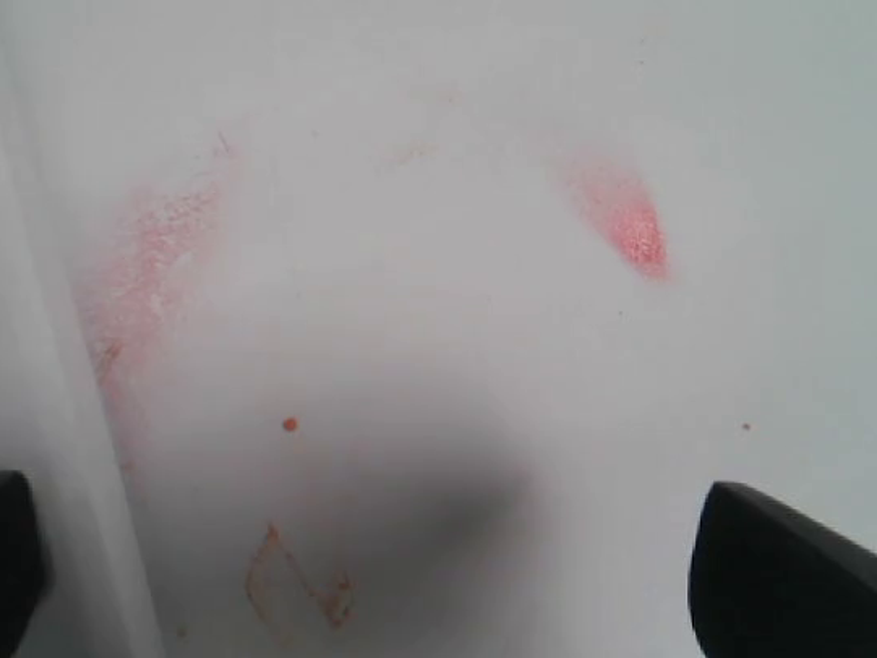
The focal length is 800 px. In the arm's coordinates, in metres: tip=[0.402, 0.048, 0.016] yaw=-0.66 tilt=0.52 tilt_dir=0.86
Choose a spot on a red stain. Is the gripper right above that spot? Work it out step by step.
Red stain: pixel (611, 198)
Spot straight below the gripper: (356, 567)
Offset right in the picture: about 0.051 m
Offset up in the picture: about 0.074 m
Picture right, in the arm's axes = (cos(yaw), sin(yaw)) = (cos(-0.66), sin(-0.66)) = (0.790, -0.613)
Picture up, in the arm's axes = (-sin(yaw), cos(yaw)) = (0.613, 0.790)
Move = offset right * picture right + offset up * picture up = 0.051 * (0.790, -0.613) + 0.074 * (0.613, 0.790) = (0.086, 0.027) m
Goal = tip + move = (0.402, 0.048) + (0.086, 0.027) = (0.488, 0.075) m
Length of the move = sqrt(0.086^2 + 0.027^2) = 0.090 m
Lined up (within 0.02 m)? 0.090 >= 0.02, so no
